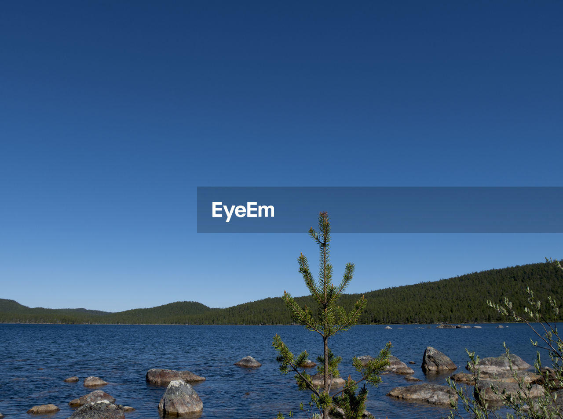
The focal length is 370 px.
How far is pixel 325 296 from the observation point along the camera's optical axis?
709cm

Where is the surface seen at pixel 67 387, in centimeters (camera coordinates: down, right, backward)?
(1521, -1834, -3147)

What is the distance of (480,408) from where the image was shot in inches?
215

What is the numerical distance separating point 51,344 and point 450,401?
9410 cm

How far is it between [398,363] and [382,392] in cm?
1054

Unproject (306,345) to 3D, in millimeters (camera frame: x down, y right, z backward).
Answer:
(28158, 5214, -75875)

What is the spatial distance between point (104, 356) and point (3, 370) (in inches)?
661

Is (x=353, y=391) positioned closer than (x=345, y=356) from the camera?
Yes

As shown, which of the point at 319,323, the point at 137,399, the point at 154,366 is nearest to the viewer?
the point at 319,323

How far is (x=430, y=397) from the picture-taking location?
81.3 feet

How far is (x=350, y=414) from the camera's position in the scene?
23.5 feet

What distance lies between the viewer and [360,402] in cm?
714

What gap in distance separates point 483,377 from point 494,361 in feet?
9.32

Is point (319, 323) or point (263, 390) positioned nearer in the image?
point (319, 323)

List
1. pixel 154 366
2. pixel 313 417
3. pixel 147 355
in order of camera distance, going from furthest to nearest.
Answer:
pixel 147 355 → pixel 154 366 → pixel 313 417

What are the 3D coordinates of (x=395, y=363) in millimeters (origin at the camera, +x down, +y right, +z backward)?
(15853, 11692, -37844)

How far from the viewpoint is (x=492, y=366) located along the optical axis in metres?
31.2

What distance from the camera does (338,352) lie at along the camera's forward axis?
2304 inches

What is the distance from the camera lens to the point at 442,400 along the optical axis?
23859 mm

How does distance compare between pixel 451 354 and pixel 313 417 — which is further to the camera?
pixel 451 354

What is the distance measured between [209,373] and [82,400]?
52.7 ft

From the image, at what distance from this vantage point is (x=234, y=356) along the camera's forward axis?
5709 centimetres

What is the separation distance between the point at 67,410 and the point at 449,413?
2375 centimetres
